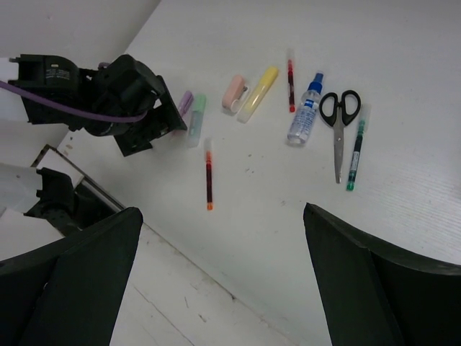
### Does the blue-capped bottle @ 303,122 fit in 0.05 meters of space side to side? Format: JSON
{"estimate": true}

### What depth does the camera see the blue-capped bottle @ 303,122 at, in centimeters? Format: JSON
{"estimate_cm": 45.2}

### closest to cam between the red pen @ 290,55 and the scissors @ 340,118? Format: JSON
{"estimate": "scissors"}

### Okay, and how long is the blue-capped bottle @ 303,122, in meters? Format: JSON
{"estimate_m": 0.135}

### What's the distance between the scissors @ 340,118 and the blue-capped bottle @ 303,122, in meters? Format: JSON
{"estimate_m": 0.060}

